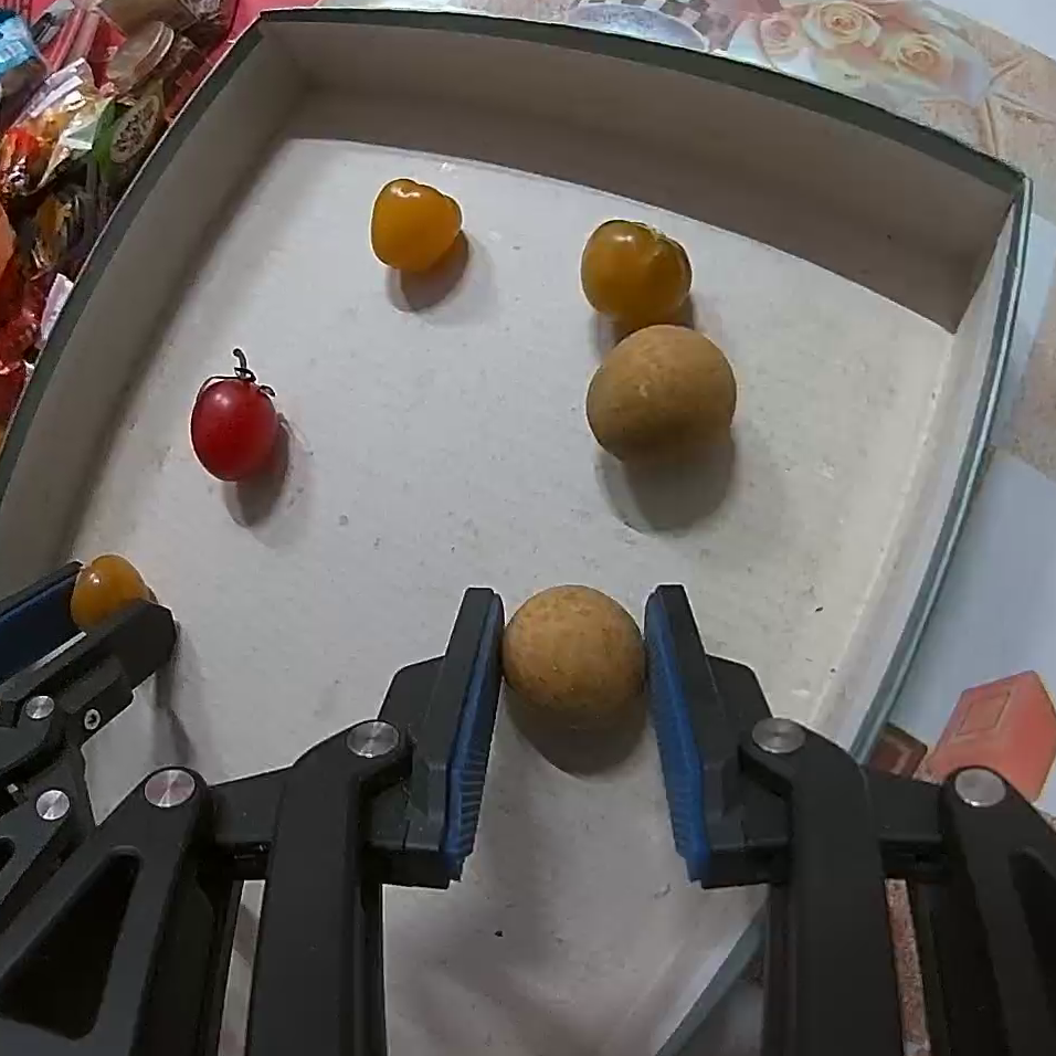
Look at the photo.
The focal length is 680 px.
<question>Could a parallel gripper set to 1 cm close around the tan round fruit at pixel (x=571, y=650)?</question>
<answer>No.</answer>
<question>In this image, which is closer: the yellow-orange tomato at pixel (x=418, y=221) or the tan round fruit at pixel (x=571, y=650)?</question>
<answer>The tan round fruit.</answer>
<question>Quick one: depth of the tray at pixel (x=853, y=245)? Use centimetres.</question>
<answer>14 cm.</answer>
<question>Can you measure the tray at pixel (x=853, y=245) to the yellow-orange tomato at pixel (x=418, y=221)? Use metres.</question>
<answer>0.10 m.</answer>
